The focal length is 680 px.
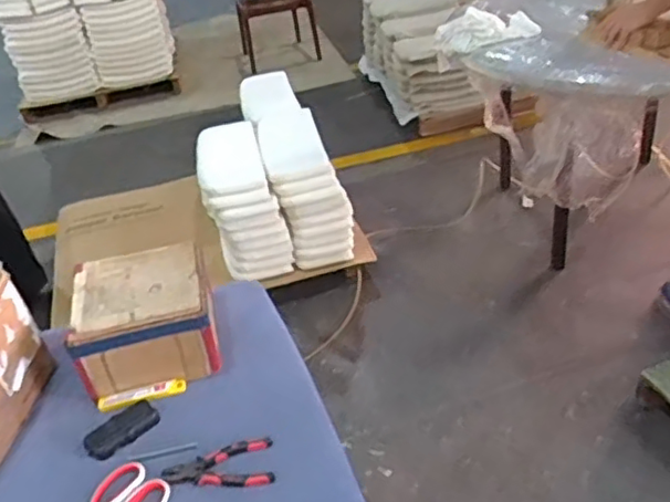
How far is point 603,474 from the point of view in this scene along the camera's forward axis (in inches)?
66.82

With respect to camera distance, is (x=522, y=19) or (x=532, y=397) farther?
(x=522, y=19)

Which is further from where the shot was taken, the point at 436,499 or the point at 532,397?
the point at 532,397

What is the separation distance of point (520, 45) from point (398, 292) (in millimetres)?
819

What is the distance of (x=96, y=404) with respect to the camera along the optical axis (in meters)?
1.064

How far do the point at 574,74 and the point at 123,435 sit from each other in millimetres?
1485

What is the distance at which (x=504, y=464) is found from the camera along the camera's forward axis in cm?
178.7

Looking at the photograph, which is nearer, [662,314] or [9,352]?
[9,352]

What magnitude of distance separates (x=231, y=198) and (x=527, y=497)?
1246 millimetres

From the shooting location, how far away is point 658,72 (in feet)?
5.586

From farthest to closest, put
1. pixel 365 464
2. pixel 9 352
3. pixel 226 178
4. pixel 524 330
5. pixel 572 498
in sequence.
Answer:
1. pixel 226 178
2. pixel 524 330
3. pixel 365 464
4. pixel 572 498
5. pixel 9 352

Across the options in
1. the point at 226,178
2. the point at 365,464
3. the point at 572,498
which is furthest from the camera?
the point at 226,178

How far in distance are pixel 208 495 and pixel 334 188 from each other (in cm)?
149.3

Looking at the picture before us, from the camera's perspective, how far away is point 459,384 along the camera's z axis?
1.911 m

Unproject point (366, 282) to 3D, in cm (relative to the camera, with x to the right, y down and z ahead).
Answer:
(11.7, 11.7, 250.9)

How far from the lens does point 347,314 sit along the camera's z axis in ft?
8.316

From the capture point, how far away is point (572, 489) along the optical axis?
5.362ft

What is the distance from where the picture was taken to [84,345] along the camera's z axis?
101.7cm

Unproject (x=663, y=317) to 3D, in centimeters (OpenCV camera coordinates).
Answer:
(102.3, 20.8, 210.0)

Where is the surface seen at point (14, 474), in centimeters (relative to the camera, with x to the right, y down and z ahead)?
(-46.1, 32.2, 97.2)

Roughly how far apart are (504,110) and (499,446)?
1121 mm

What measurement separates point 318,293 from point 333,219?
0.994 feet

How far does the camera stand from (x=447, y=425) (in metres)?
1.847
